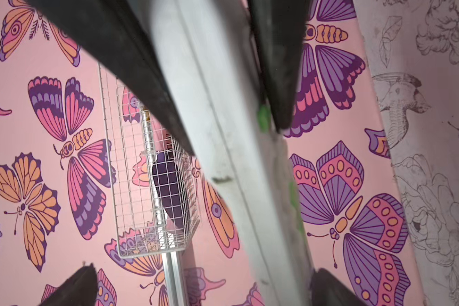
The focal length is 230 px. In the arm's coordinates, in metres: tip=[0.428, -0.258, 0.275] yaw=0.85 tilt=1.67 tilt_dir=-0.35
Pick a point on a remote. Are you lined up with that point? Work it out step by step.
Remote: at (225, 125)
Where the gripper would land if it went straight down: right of the picture
Offset right in the picture ≈ -0.064 m
Offset up in the picture ≈ -0.015 m
Picture right, in the arm's axes = (cos(yaw), sin(yaw)) = (cos(0.85), sin(0.85)) = (0.660, 0.751)
Picture up, in the arm's axes = (-sin(yaw), cos(yaw)) = (-0.751, 0.660)
Move = offset right × picture right + offset up × picture up = -0.064 × (0.660, 0.751) + (-0.015) × (-0.751, 0.660) = (-0.031, -0.058) m
New position = tip + move = (0.428, -0.258) + (-0.031, -0.058) = (0.397, -0.316) m
Length of the move = √((-0.031)² + (-0.058)²) = 0.066 m
Lined up (within 0.02 m)? 0.066 ≥ 0.02, so no
